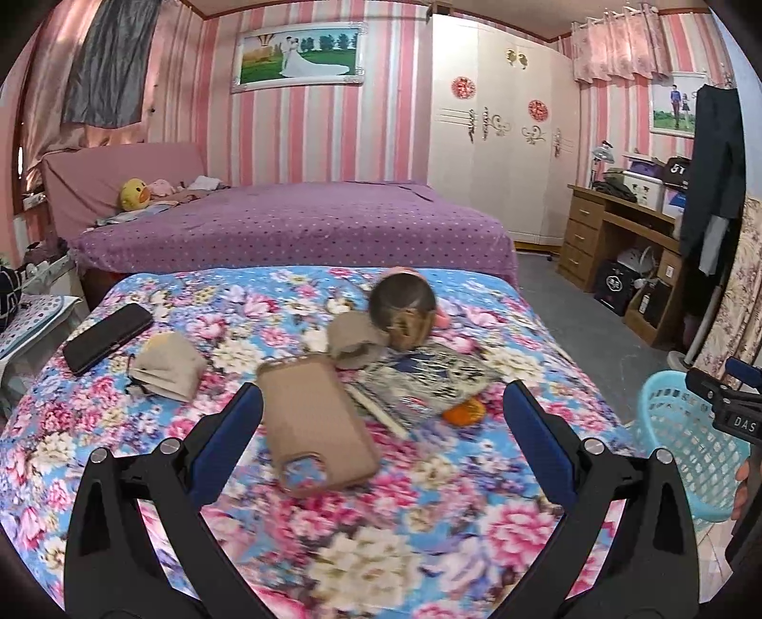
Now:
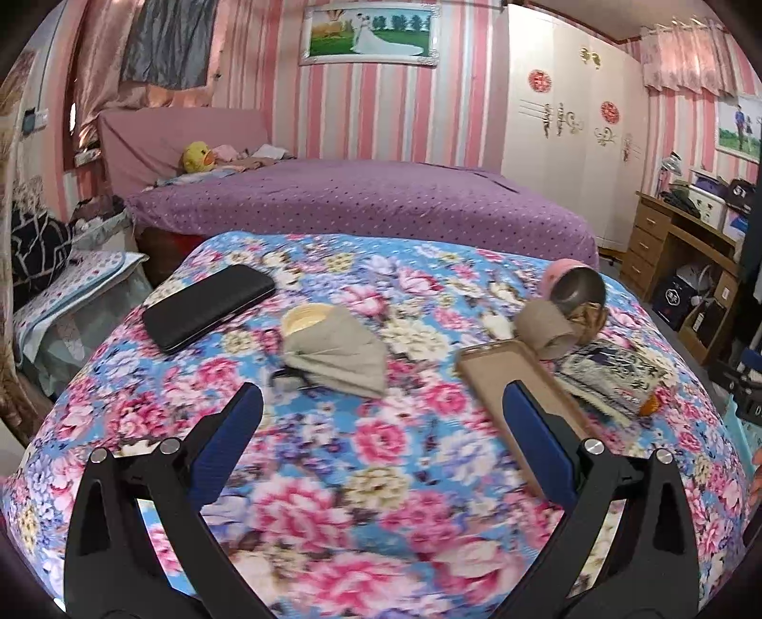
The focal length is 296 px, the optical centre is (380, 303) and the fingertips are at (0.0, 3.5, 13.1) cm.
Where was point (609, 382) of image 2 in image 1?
[400, 390]
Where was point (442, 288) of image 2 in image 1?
[278, 309]
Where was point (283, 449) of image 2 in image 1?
[126, 435]
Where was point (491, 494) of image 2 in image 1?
[244, 481]
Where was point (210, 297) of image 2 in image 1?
[107, 331]
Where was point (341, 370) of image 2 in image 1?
[164, 381]
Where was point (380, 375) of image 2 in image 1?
[187, 384]
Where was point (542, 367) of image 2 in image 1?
[339, 376]
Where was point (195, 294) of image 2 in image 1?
[98, 329]
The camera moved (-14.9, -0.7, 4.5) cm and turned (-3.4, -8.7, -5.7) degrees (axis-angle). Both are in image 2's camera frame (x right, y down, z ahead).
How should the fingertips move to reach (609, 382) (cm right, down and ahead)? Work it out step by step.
In image 1: (400, 390)
Lens distortion: too large to triangulate
Depth by eye ≈ 18.7 cm
Right of the camera ≈ 19.3 cm
Down from the camera ≈ 6.7 cm
From the fingertips = (right, down, depth) − fingertips = (19.3, 6.7, 18.7) − (0.0, 3.5, 13.1) = (19.3, 3.2, 5.6) cm
Would the fingertips close on that exact spot? no
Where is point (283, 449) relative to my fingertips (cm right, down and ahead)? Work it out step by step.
In image 1: (126, 435)
Lens distortion: too large to triangulate
Depth by eye ≈ 16.4 cm
Right of the camera ≈ -6.2 cm
Down from the camera ≈ 9.3 cm
From the fingertips = (right, down, depth) − fingertips = (-6.2, 9.3, 16.4) − (0.0, 3.5, 13.1) = (-6.2, 5.8, 3.3) cm
Would the fingertips close on that exact spot? no
